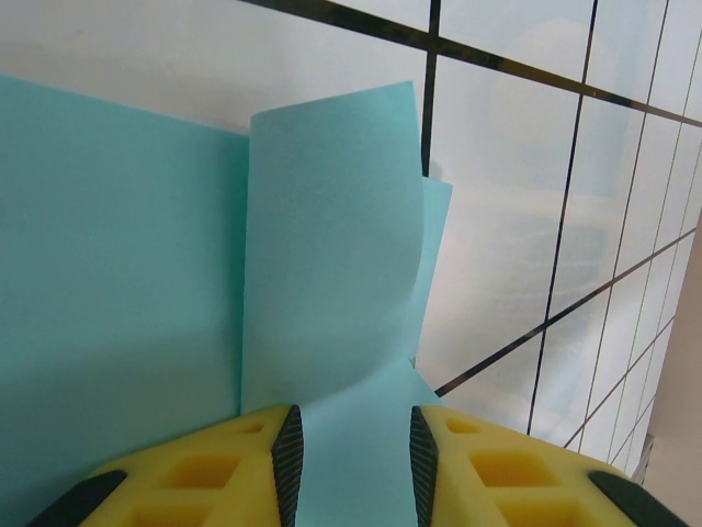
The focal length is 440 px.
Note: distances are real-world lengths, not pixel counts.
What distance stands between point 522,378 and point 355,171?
0.135 metres

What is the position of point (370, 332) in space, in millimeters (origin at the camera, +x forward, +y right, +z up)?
(119, 6, -18)

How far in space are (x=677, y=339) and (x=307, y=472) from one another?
24.68 inches

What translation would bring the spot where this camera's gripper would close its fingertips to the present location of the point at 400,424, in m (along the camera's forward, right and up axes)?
(0.042, 0.015, -0.015)

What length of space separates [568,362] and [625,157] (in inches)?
4.46

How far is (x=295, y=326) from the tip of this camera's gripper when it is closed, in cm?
2.5

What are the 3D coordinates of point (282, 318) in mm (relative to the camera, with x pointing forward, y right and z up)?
(97, -15, -12)

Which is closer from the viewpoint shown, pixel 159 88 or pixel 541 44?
pixel 159 88

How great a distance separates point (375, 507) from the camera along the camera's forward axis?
13.4cm

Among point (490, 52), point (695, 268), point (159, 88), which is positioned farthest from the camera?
point (695, 268)

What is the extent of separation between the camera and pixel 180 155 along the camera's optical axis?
67mm

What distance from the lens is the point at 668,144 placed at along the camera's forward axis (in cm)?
28.9

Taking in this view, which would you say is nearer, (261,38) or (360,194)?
(261,38)

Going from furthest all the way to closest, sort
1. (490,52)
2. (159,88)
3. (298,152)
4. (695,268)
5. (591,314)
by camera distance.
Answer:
(695,268) → (591,314) → (490,52) → (298,152) → (159,88)

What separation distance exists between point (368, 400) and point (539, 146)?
0.346 feet

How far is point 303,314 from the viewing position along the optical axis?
10.1 centimetres

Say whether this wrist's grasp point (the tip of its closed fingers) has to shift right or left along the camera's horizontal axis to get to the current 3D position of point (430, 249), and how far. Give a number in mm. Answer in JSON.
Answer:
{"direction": "right", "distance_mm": 23}

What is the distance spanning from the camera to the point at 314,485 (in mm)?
114

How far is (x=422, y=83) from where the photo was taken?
0.102 metres

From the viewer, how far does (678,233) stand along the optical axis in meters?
0.389

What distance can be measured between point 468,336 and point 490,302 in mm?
16

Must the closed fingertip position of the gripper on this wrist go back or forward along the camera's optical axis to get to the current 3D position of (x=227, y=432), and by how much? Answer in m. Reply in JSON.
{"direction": "back", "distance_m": 0.017}

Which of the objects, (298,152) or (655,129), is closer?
(298,152)

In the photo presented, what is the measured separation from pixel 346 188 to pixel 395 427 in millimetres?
77

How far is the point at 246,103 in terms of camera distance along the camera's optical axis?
2.85 inches

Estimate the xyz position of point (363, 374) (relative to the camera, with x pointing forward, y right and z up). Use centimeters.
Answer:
(12.2, 0.4, -3.0)

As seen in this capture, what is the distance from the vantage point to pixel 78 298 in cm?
6.1
